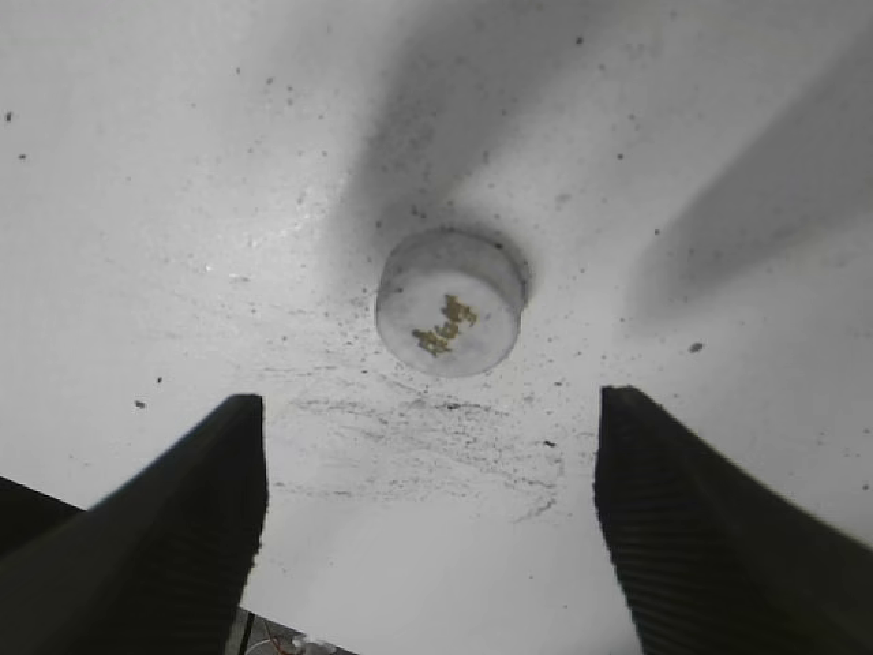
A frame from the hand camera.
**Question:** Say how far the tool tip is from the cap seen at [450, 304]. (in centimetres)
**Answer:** 2.6

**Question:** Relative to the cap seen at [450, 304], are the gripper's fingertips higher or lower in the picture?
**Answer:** lower

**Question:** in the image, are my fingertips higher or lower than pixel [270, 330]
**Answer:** lower

